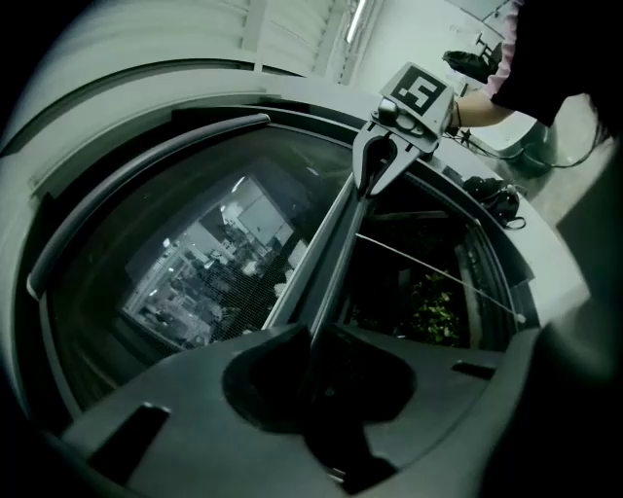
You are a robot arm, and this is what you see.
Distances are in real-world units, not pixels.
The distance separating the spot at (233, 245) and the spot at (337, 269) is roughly 10.6 cm.
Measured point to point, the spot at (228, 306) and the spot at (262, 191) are 15.2 cm apart.
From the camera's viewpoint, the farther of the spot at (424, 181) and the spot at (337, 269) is the spot at (424, 181).
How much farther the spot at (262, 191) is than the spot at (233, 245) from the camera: 5.1 cm.
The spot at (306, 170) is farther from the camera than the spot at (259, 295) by 11.7 cm.
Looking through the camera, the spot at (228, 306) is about 11.4 cm away.
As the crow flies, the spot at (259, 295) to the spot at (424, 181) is 51.5 cm.
